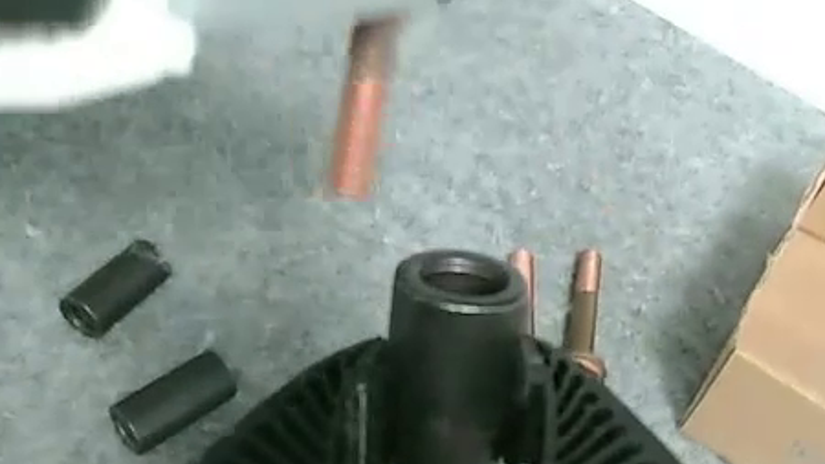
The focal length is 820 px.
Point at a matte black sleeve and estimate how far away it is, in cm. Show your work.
Position in the image: (446, 314)
Opposite edges: (382, 385), (519, 394)
Size in the image = sqrt((519 - 382)^2 + (394 - 385)^2) = 137 px
Real size: about 2.0 cm
Distance = focal length * real size / size in the image = 820 * 2.0 / 137 = 12.0 cm
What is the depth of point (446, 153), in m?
0.384
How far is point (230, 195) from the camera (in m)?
0.337
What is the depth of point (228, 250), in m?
0.317
